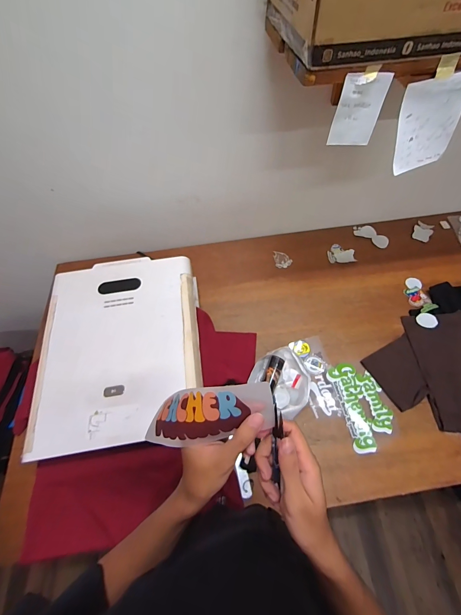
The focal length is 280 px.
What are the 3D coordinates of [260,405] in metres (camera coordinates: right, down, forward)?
(0.034, 0.103, 0.299)

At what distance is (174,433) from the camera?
0.310 m

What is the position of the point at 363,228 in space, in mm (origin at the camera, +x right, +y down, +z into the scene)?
(549, -328, 1128)

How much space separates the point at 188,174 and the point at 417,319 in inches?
36.24

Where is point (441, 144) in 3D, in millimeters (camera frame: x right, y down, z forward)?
(404, -312, 516)

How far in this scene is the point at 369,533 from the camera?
4.200 ft

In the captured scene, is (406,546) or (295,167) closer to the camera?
(295,167)

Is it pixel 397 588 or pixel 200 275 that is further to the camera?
pixel 397 588

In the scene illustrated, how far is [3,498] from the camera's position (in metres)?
0.725

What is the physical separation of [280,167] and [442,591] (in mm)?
1855

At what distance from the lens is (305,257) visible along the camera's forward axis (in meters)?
1.072

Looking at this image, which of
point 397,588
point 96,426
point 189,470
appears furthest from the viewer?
point 397,588

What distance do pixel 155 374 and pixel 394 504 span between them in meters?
1.353

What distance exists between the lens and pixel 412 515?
1280 millimetres

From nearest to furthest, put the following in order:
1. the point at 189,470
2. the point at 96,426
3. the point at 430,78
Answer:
the point at 189,470
the point at 430,78
the point at 96,426

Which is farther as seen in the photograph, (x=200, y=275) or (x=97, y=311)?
(x=200, y=275)

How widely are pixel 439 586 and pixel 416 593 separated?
0.337ft

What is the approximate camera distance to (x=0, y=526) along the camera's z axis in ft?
2.360

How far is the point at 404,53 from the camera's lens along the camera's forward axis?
1.314 ft

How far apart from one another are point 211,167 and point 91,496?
3.432 ft

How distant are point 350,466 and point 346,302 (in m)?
0.502

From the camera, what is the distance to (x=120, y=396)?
68.2 cm

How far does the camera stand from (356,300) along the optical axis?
3.145 feet
